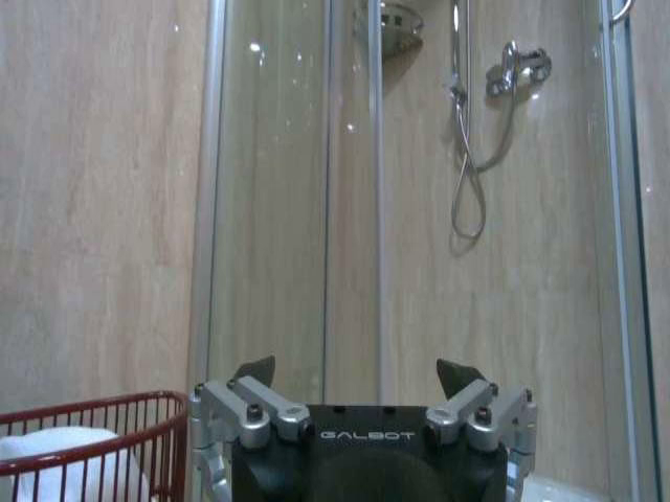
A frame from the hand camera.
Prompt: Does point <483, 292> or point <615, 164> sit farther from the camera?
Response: point <483, 292>

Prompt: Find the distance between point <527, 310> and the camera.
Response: 110.1 centimeters

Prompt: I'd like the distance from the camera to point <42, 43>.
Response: 63.2 centimeters

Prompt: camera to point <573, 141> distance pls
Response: 110.5 centimeters

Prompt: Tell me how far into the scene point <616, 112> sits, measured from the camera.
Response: 69.7 centimeters

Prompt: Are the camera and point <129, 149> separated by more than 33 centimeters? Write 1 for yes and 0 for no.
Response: 1

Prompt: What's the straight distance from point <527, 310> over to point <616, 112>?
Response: 53.8 centimeters

